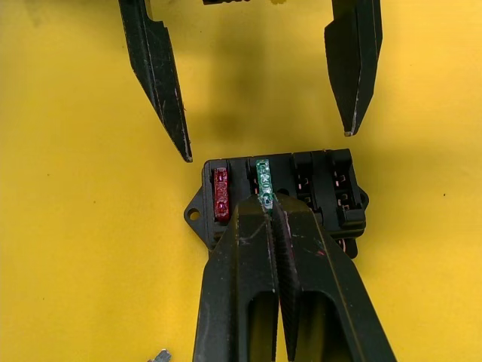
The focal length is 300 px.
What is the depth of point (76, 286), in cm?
13.0
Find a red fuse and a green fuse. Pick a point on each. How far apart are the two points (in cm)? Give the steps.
Red fuse: pixel (221, 199), depth ≈ 12.0 cm
Green fuse: pixel (265, 195), depth ≈ 10.3 cm
Offset across the image ≈ 1.7 cm
Depth offset = 12.0 − 10.3 = 1.7 cm
Straight-line distance = √(offset across the image² + depth offset²) = √(1.7² + 1.7²) = 2.4 cm
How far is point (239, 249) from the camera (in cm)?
6.7
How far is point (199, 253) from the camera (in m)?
0.134
